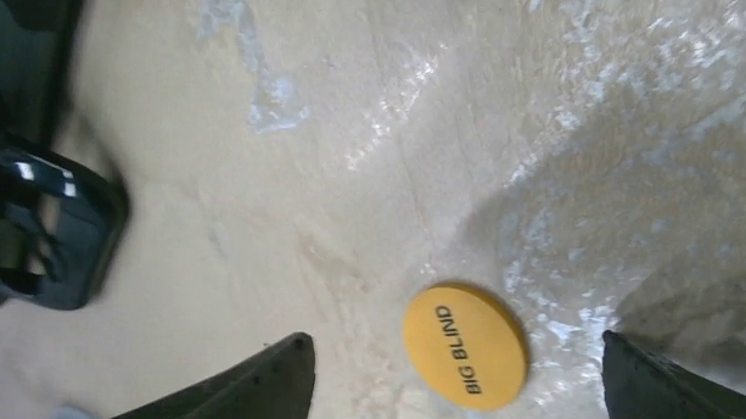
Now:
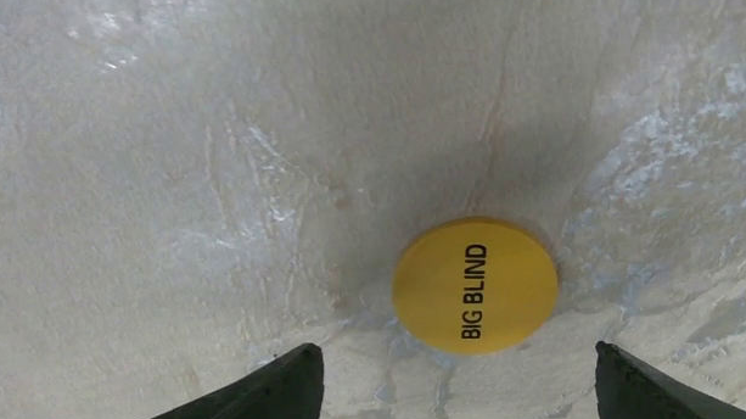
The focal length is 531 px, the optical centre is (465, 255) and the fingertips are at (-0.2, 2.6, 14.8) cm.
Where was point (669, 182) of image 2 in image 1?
[567, 223]
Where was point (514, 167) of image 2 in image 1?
[446, 237]
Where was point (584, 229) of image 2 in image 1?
[521, 281]
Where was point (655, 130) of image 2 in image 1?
[527, 182]
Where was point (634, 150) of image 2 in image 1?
[522, 203]
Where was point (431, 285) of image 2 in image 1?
[427, 346]
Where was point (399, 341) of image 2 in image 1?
[437, 400]
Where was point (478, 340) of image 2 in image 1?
[482, 395]
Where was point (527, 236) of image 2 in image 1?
[477, 297]
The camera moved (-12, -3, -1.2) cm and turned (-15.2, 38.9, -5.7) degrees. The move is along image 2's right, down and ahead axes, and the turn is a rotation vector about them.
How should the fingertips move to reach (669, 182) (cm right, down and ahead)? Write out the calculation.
In image 1: (567, 223)
Lens distortion: small
With the camera's turn undone = (567, 223) rotated by (15.2, -38.9, 5.7) degrees = (187, 49)
Disparity in x = 187 - 669 = -482 px
Pixels from centre = 187 - 465 = -278 px
Depth = (focal length * move right - pixels from centre * move ahead) / disparity = (531 * (-12) - (-278) * (-1.2)) / (-482) = (-6372 - 333.6) / (-482) = -6705.6 / (-482) = 13.9 cm
Right of the camera = (x - centre x) * depth / focal length = (669 - 465) * 13.9 / 531 = 5.3 cm
Down from the camera = (y - centre y) * depth / focal length = (182 - 255) * 13.9 / 531 = -1.9 cm
From the fingertips = (right, down, depth) - fingertips = (5.3, -1.9, 13.9) - (-0.2, 2.6, 14.8) = (5.5, -4.5, -0.9) cm
Between the fingers? no
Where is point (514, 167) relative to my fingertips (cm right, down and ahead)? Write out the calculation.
In image 1: (446, 237)
Lens distortion: small
With the camera's turn undone = (446, 237) rotated by (15.2, -38.9, 5.7) degrees = (-1, 27)
Disparity in x = -1 - 514 = -515 px
Pixels from centre = -1 - 465 = -466 px
Depth = (focal length * move right - pixels from centre * move ahead) / disparity = (531 * (-12) - (-466) * (-1.2)) / (-515) = (-6372 - 559.2) / (-515) = -6931.2 / (-515) = 13.5 cm
Right of the camera = (x - centre x) * depth / focal length = (514 - 465) * 13.5 / 531 = 1.2 cm
Down from the camera = (y - centre y) * depth / focal length = (167 - 255) * 13.5 / 531 = -2.2 cm
From the fingertips = (right, down, depth) - fingertips = (1.2, -2.2, 13.5) - (-0.2, 2.6, 14.8) = (1.4, -4.8, -1.3) cm
Between the fingers? no
